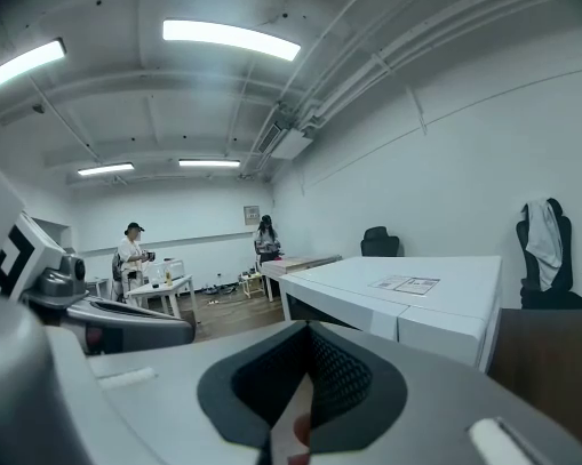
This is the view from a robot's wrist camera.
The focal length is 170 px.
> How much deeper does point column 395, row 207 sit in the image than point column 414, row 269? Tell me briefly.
The range offset of point column 395, row 207 beyond point column 414, row 269 is 5.2ft.
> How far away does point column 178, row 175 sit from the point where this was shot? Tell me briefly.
Looking through the camera, point column 178, row 175 is about 13.0ft away.
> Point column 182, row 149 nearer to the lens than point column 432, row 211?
no
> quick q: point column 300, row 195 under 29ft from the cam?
yes
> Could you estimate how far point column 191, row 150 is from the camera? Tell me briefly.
Relative to the camera, point column 191, row 150 sits at a depth of 11.4ft.
